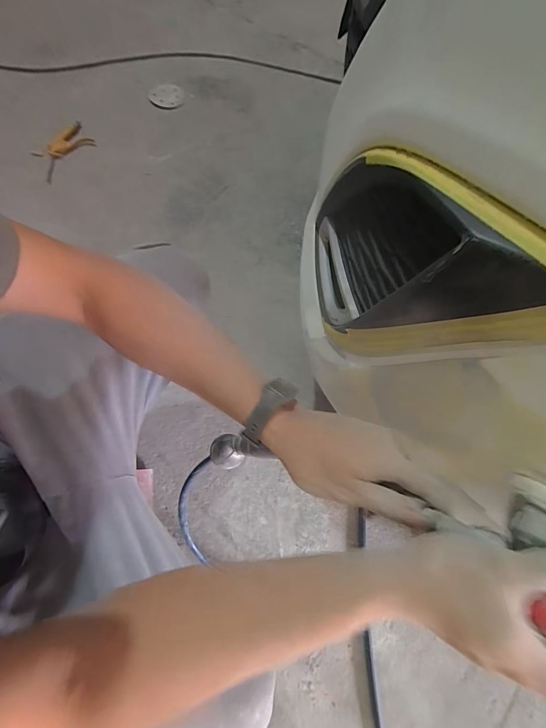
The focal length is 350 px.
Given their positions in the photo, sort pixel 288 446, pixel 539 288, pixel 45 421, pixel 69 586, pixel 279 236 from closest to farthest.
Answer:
pixel 539 288, pixel 288 446, pixel 69 586, pixel 45 421, pixel 279 236

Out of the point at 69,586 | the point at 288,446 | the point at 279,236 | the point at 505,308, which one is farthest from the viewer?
the point at 279,236

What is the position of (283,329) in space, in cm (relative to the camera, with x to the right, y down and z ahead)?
(2.4, -7.9, 81.4)

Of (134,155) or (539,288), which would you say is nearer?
(539,288)

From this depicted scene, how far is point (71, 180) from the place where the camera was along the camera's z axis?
2.886ft

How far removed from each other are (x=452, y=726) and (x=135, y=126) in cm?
145.4

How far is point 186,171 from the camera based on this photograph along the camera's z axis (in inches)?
37.04

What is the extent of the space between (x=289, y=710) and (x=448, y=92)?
0.810 metres

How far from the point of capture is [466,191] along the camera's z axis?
22.8cm

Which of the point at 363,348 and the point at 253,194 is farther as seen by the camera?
the point at 253,194

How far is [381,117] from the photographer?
0.299 meters

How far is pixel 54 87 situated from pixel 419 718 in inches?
63.65

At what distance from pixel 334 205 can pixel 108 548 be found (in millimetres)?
476

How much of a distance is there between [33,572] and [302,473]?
1.042 feet

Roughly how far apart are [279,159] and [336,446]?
3.235 feet

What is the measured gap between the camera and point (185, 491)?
21.45 inches

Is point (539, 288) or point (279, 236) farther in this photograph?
point (279, 236)

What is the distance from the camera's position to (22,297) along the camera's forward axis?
0.939 ft

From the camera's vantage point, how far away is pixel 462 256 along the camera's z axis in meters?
0.226

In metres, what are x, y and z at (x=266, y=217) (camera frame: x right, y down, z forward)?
(-0.017, -0.390, 0.928)

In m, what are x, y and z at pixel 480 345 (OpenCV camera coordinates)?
(0.148, -0.013, 0.249)

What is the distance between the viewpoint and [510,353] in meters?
0.233

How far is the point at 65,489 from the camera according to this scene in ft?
1.251
